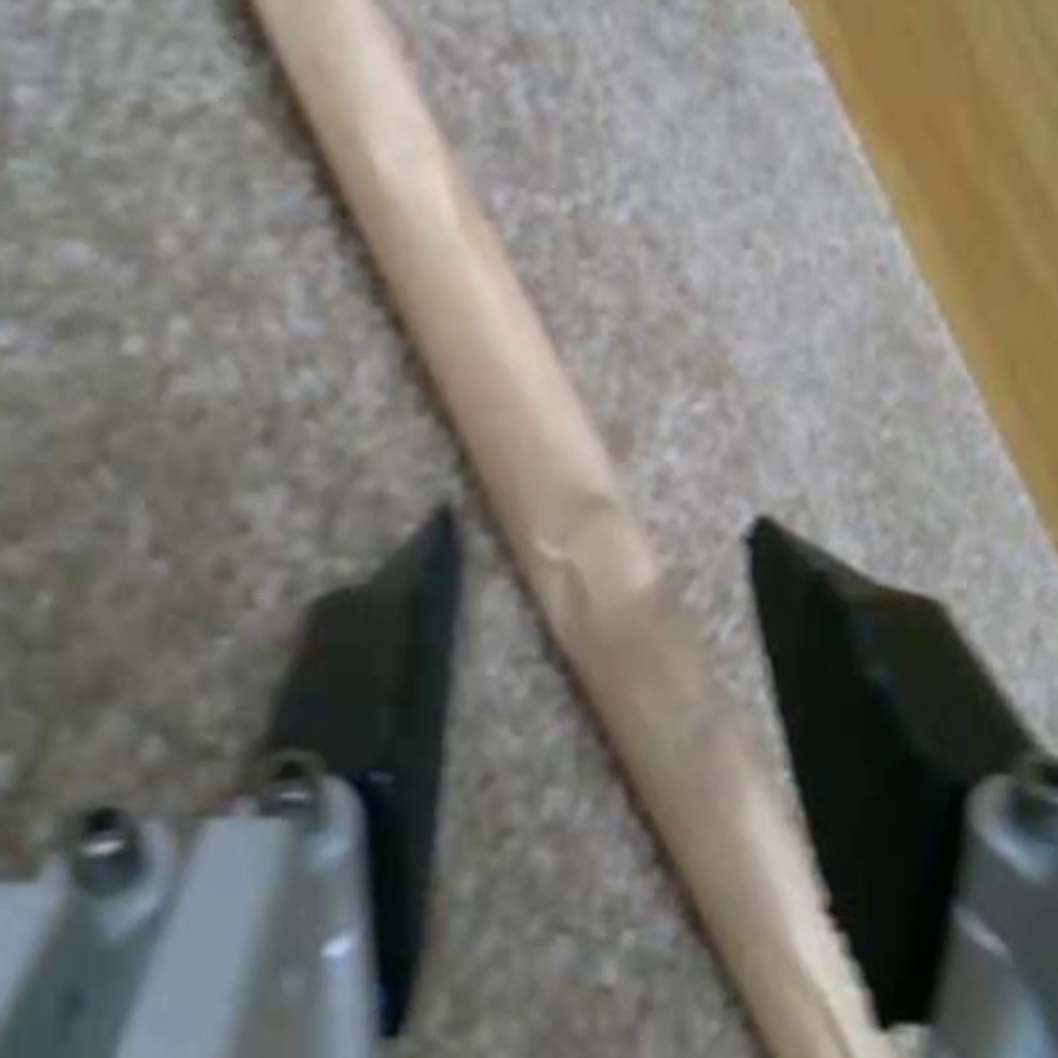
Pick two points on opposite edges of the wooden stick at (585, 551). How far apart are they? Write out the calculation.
Actual span ≈ 1.7 cm
Endpoints: (528, 581), (638, 525)
Span in pixels = √((638 - 528)² + (581 - 525)²) = 123 px
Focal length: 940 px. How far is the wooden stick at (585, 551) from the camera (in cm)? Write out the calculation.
Distance from the camera = focal length · actual span / span in pixels = 940 · 1.7 / 123 = 13.0 cm
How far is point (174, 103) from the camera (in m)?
0.13
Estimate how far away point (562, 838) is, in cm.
13.3
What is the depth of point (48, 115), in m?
0.11
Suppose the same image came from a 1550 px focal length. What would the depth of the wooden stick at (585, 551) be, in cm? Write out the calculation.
Distance from the camera = focal length · actual span / span in pixels = 1550 · 1.7 / 123 = 21.4 cm
